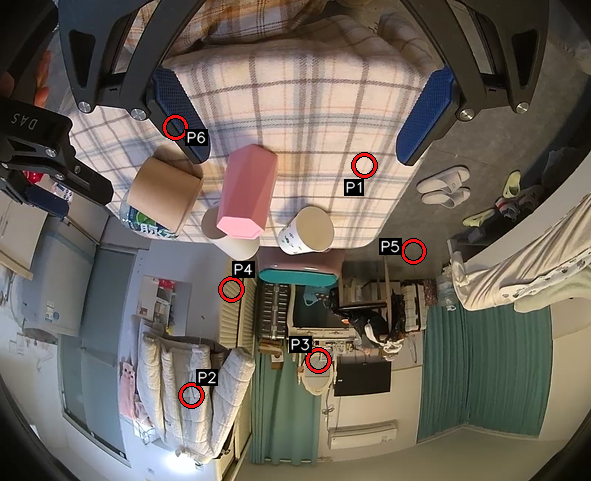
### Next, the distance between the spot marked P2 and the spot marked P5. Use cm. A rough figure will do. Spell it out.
one hundred ninety centimetres

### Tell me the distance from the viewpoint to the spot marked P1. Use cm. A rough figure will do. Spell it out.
twenty-seven centimetres

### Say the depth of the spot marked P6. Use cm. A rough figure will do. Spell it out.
seven centimetres

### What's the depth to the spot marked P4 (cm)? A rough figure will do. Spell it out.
one hundred seventy-three centimetres

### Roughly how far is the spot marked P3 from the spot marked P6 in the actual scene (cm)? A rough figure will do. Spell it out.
two hundred seventy-nine centimetres

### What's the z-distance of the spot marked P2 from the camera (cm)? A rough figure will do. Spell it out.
seventy-eight centimetres

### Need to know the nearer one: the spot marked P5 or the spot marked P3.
the spot marked P5

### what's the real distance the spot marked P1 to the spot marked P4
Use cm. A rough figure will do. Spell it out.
one hundred seventy centimetres

